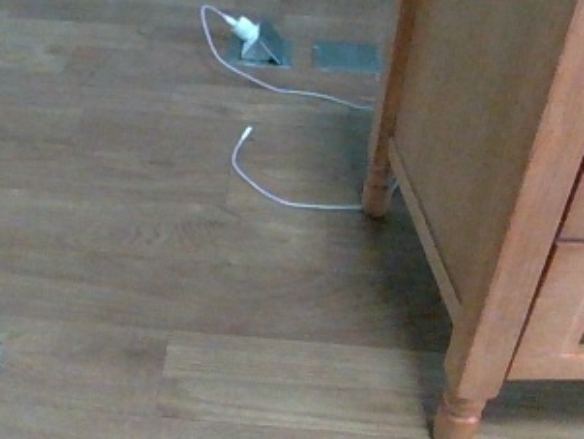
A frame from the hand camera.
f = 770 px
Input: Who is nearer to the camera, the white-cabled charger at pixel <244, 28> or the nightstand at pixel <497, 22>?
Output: nightstand
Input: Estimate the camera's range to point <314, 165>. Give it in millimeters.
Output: 1123
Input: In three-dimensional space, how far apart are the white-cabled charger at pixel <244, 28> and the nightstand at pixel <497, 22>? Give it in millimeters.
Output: 880
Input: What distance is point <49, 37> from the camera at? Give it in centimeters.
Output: 139.0
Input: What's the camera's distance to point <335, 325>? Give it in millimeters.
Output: 874
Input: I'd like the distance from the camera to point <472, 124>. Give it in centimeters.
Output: 64.8
